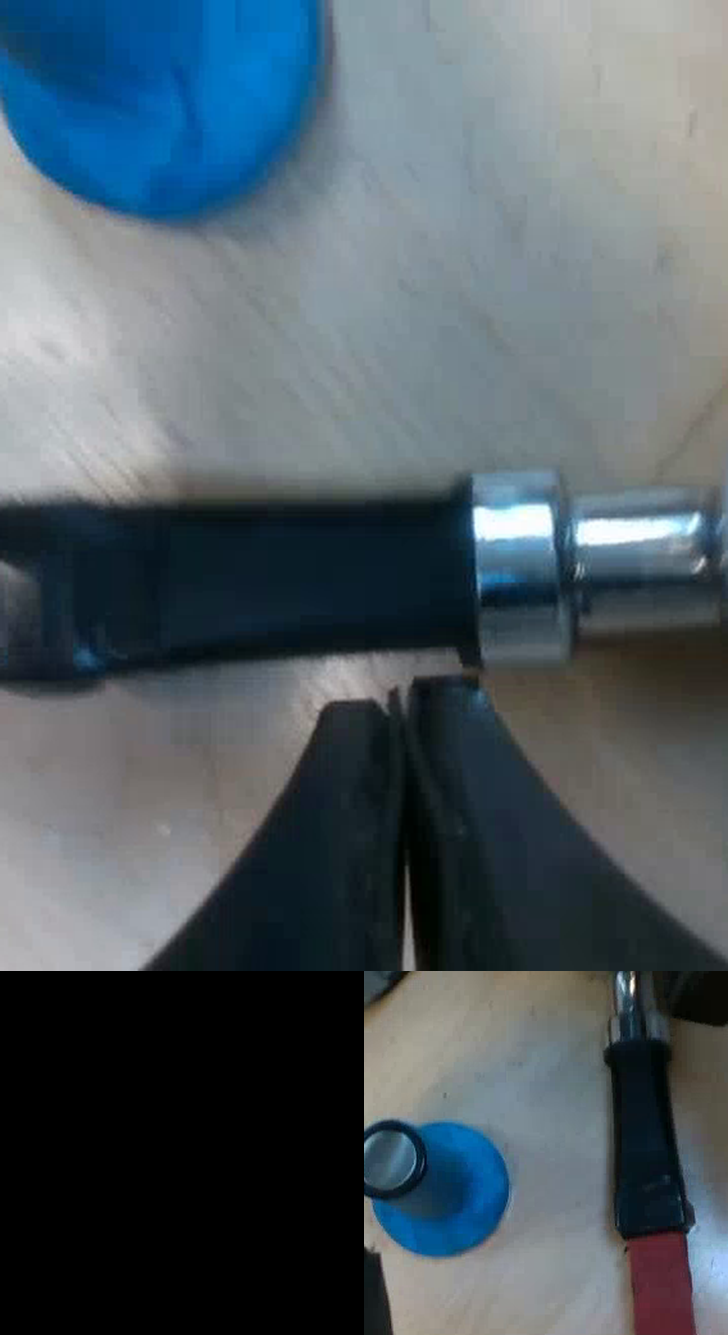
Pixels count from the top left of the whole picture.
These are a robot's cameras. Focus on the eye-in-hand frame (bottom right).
**Question:** Find the distance between the blue tamper at (428, 1186) and the spot at (497, 1288). In cm, please.
**Answer:** 6.6

**Question:** How far is the spot at (518, 1275) from the spot at (704, 1110), in cm?
**Answer:** 9.4

**Question:** How far is the spot at (562, 1037) from the spot at (512, 1170), in cm?
**Answer:** 5.7

**Question:** Tell me how far into the scene the spot at (562, 1037) sits, measured from the camera. In cm, please.
**Answer:** 30.6

**Question:** Which is further off, the spot at (661, 998) or the blue tamper at (428, 1186)?
**Answer:** spot at (661, 998)

**Question:** How far does the spot at (497, 1288) lie from the point of view of this shot, in cm?
**Answer:** 29.2

**Question:** What's the depth of the spot at (512, 1170) in this frame, in cm?
**Answer:** 29.9

**Question:** depth of the spot at (674, 1323)
In cm, please.
**Answer:** 25.7

